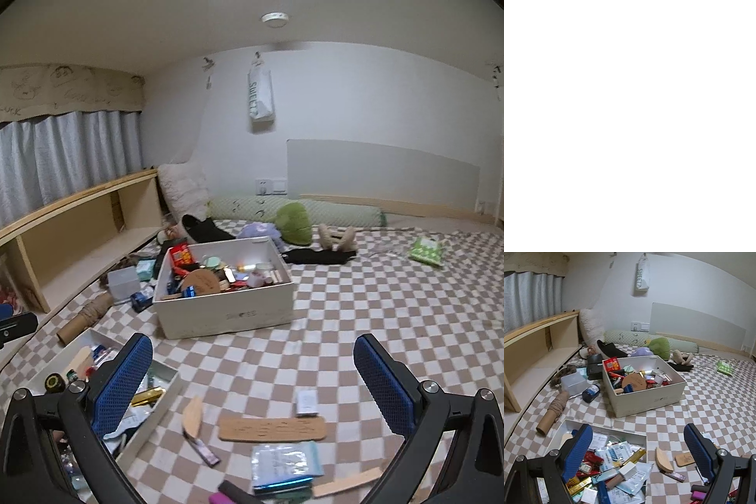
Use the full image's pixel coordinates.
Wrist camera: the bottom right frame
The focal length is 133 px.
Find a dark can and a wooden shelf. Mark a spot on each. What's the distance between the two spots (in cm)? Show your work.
Dark can: at (591, 393), depth ≈ 50.9 cm
Wooden shelf: at (530, 362), depth ≈ 64.9 cm
Gap in the image plane ≈ 54.7 cm
Depth gap = 64.9 - 50.9 = 14.0 cm
Distance = sqrt(gap in the image plane^2 + depth gap^2) = sqrt(54.7^2 + 14.0^2) = 56.5 cm
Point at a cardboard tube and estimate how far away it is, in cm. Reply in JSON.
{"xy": [549, 416], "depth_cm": 37.4}
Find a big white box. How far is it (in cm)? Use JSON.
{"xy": [649, 397], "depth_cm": 49.0}
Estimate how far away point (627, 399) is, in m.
0.45
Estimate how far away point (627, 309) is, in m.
1.05
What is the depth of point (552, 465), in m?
0.06
